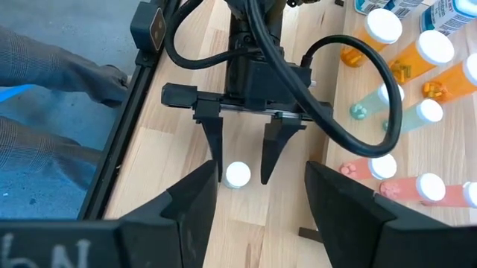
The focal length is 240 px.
the orange bottle at (452, 85) offset from the jaw tips along pointing direction ... 8 inches
TCP lateral offset to the orange bottle at (452, 85) ... 10 inches to the right
distance, fingertips to the white cap at (434, 47) ... 12 inches
